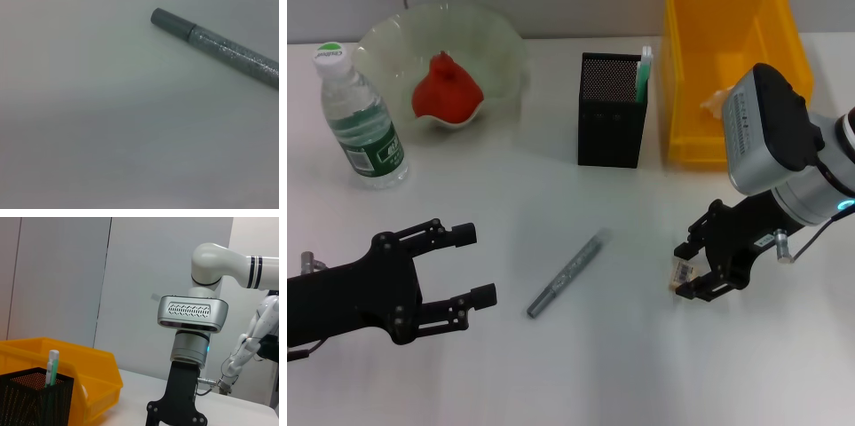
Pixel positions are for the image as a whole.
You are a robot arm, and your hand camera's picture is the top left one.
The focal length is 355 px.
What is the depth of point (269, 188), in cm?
20.5
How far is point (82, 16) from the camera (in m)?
0.273
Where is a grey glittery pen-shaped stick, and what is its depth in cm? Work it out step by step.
Pixel: (237, 57)
Edge pixels: (235, 69), (246, 48)
Span in pixels = √((246 - 235)² + (69 - 48)²) = 24 px
Real span ≈ 1.6 cm
Depth = focal length · real span / span in pixels = 355 · 1.6 / 24 = 23.7 cm
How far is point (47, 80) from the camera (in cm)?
24.9
